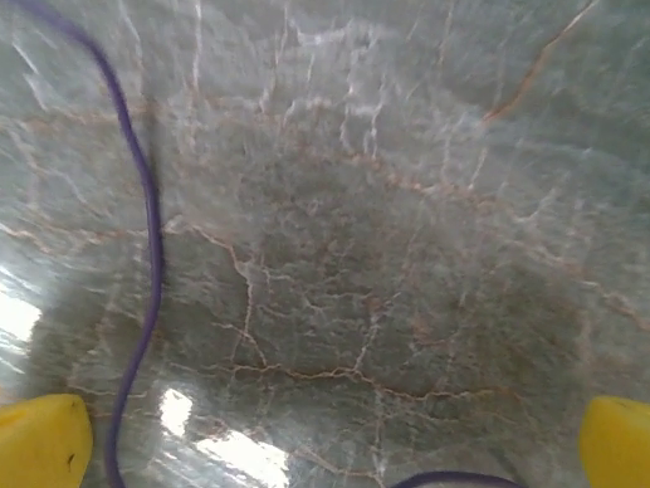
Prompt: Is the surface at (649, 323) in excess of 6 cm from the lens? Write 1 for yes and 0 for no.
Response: 1

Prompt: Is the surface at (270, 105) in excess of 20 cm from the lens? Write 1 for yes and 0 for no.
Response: 0

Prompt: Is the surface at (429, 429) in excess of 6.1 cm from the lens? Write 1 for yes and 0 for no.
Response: 1

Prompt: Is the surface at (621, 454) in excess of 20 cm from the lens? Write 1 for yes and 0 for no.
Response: 0

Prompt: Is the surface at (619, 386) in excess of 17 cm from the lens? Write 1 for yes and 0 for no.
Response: 0

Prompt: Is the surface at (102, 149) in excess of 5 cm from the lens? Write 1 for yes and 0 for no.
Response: 1

